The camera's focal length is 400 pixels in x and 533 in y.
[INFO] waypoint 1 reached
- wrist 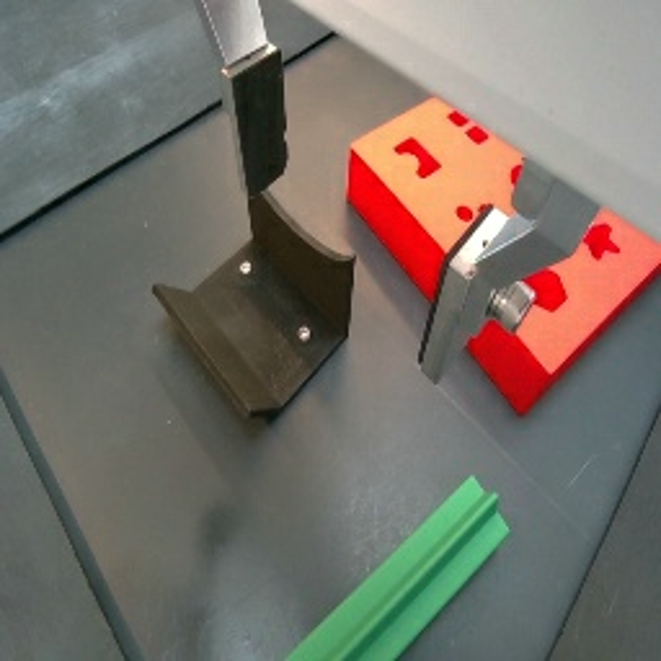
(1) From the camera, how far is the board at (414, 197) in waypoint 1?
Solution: 348 mm.
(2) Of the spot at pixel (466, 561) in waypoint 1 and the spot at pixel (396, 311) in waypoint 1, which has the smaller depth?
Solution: The spot at pixel (466, 561) in waypoint 1.
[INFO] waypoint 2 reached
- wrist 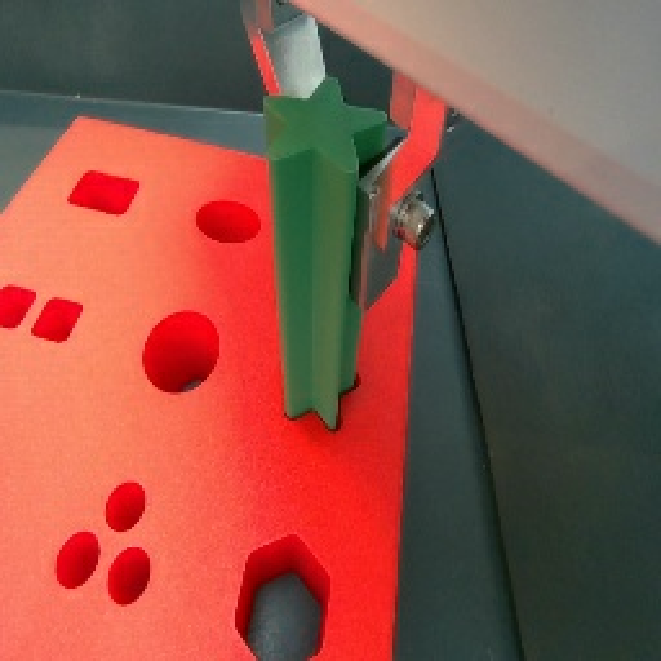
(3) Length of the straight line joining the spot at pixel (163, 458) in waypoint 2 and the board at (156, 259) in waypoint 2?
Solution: 86 mm.
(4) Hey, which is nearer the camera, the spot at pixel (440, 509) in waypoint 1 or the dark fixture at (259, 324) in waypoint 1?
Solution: The spot at pixel (440, 509) in waypoint 1.
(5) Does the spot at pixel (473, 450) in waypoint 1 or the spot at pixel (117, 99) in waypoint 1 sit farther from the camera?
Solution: The spot at pixel (117, 99) in waypoint 1.
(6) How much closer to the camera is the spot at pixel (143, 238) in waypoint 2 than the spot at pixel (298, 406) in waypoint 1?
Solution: 94 mm.
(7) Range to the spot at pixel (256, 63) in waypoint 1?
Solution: 140 mm.
